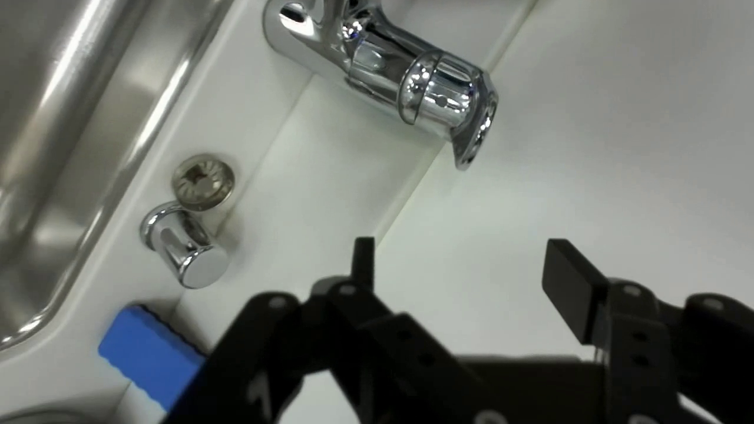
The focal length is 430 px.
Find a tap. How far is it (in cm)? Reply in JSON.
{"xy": [439, 88], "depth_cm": 26.4}
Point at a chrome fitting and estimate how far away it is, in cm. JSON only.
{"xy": [185, 248], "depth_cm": 35.3}
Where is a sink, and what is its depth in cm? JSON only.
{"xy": [88, 147], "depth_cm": 38.6}
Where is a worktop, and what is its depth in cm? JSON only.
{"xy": [250, 103], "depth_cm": 38.0}
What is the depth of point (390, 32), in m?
0.285
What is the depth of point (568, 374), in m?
0.091
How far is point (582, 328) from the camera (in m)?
0.135
